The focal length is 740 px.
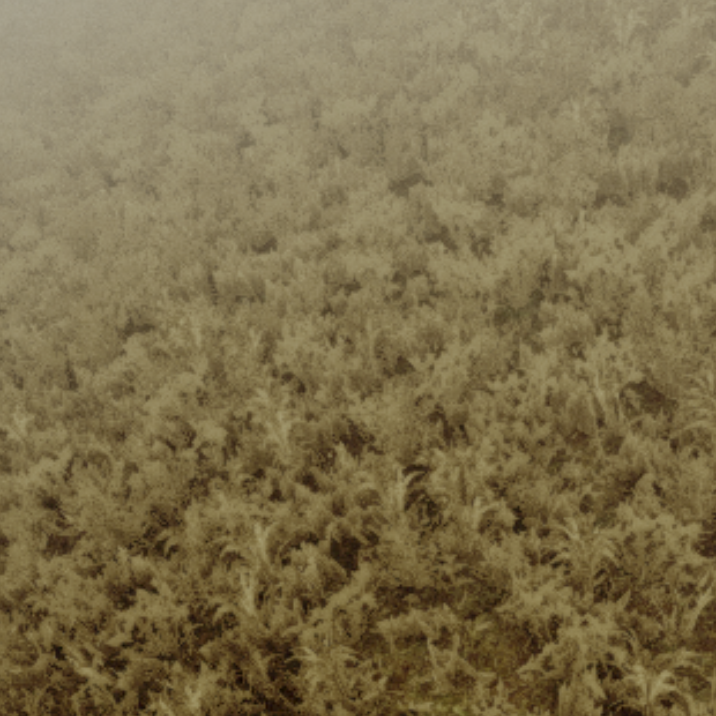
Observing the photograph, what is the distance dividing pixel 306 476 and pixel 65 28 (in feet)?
48.0

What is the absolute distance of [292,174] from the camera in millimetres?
9062

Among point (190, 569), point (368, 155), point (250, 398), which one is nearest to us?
point (190, 569)

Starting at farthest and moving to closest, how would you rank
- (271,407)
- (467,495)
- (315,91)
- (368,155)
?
1. (315,91)
2. (368,155)
3. (271,407)
4. (467,495)

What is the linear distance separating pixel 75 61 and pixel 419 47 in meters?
8.15

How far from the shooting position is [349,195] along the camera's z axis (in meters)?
8.21

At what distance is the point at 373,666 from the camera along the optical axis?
462cm

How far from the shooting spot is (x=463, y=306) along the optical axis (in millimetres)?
6737

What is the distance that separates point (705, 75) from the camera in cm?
833

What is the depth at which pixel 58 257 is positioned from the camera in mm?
8725

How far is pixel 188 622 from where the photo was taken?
193 inches

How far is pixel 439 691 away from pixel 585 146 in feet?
18.7

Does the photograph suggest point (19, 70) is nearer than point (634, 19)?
No

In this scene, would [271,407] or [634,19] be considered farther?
[634,19]

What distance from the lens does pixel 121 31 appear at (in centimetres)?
1528

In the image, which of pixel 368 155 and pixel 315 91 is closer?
pixel 368 155

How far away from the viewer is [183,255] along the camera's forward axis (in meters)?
8.19

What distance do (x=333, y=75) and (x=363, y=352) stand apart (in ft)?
20.1

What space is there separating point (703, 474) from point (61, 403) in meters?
5.53

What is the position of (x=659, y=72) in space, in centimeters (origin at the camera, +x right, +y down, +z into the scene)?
(292, -280, 863)

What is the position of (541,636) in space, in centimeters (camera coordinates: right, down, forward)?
(104, 163, 438)

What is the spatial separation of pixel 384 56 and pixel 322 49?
5.33 feet

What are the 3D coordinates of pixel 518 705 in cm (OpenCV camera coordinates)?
(91, 203, 430)
